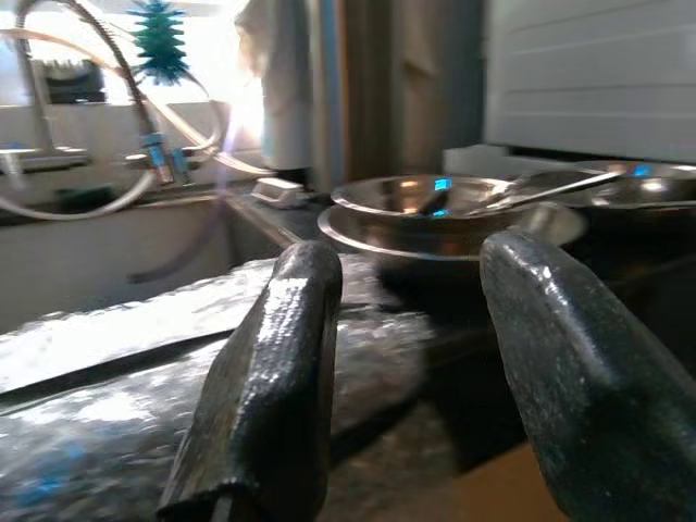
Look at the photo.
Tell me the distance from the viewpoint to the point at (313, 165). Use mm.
Approximately 534 millimeters.

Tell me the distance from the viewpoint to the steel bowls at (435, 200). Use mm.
Approximately 341 millimeters.

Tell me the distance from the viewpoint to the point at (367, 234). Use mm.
Approximately 290 millimeters.

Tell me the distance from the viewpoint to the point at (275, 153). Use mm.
Approximately 584 millimeters.

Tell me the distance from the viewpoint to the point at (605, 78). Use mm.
Approximately 514 millimeters.

